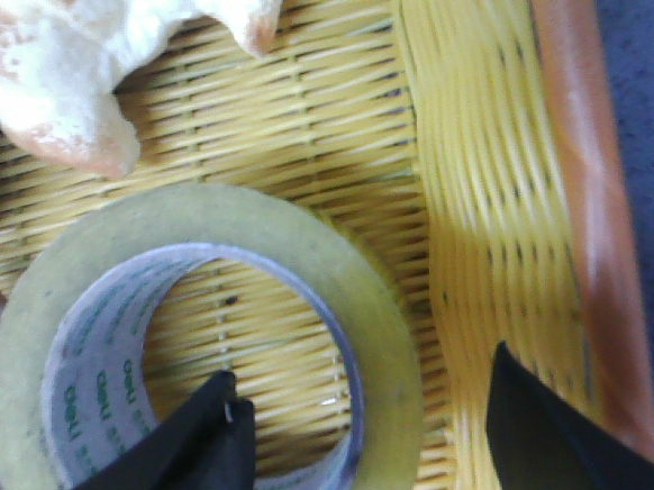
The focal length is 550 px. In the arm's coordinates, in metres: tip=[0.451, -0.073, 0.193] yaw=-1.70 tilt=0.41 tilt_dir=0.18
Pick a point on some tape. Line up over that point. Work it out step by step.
Tape: at (75, 407)
Where the gripper would land: (380, 389)
Offset right in the image ≈ -0.083 m
Offset up in the image ≈ -0.005 m
Image right, in the arm's axes = (cos(yaw), sin(yaw)) = (cos(-1.70), sin(-1.70)) = (-0.129, -0.992)
Image up, in the arm's axes = (-sin(yaw), cos(yaw)) = (0.992, -0.129)
Move = offset right × image right + offset up × image up = -0.083 × (-0.129, -0.992) + (-0.005) × (0.992, -0.129) = (0.006, 0.083) m
New position = tip + move = (0.451, -0.073) + (0.006, 0.083) = (0.457, 0.010) m
Distance to move = √(0.006² + 0.083²) = 0.083 m
Lined up already (within 0.02 m)? 0.083 ≥ 0.02, so no
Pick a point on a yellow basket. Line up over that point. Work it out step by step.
Yellow basket: at (393, 117)
Where the gripper would land: (380, 389)
Offset right in the image ≈ 0.002 m
Offset up in the image ≈ 0.080 m
Image right, in the arm's axes = (cos(yaw), sin(yaw)) = (cos(-1.70), sin(-1.70)) = (-0.129, -0.992)
Image up, in the arm's axes = (-sin(yaw), cos(yaw)) = (0.992, -0.129)
Move = offset right × image right + offset up × image up = 0.002 × (-0.129, -0.992) + 0.080 × (0.992, -0.129) = (0.079, -0.012) m
New position = tip + move = (0.451, -0.073) + (0.079, -0.012) = (0.530, -0.085) m
Distance to move = √(0.079² + (-0.012)²) = 0.080 m
Lined up already (within 0.02 m)? 0.080 ≥ 0.02, so no
